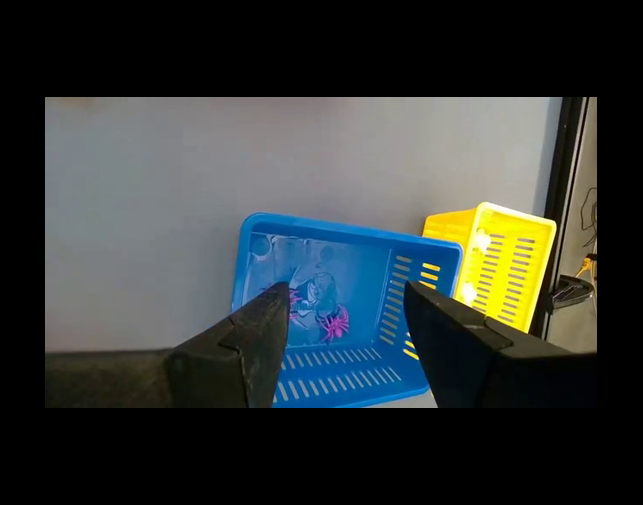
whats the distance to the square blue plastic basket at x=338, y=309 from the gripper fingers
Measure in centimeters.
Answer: ~11.8 cm.
